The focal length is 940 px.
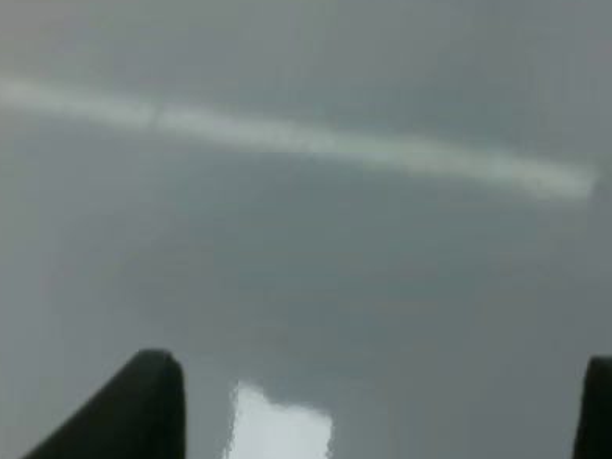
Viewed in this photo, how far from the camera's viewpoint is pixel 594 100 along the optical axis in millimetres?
246

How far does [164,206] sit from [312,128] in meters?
0.045

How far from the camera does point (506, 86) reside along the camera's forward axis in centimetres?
24.7

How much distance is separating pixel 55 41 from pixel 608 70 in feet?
0.482

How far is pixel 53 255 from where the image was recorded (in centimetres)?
26.1

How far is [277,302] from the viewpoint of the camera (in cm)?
25.8

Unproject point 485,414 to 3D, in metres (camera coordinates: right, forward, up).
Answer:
(0.048, 0.257, -0.050)

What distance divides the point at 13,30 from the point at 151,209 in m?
0.060

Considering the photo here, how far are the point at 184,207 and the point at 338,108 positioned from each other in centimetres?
5.0

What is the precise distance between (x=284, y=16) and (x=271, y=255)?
6.4cm

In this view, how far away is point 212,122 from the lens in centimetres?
25.4

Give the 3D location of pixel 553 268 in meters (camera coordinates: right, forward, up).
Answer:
(0.066, 0.251, -0.010)

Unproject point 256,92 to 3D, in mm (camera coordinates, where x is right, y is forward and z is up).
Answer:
(-13, 252, 37)

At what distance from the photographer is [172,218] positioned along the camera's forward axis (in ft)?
0.845

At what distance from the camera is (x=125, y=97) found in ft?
0.836

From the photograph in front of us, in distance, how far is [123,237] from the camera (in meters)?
0.259

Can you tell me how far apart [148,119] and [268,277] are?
0.054 meters

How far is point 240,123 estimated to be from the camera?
0.830ft
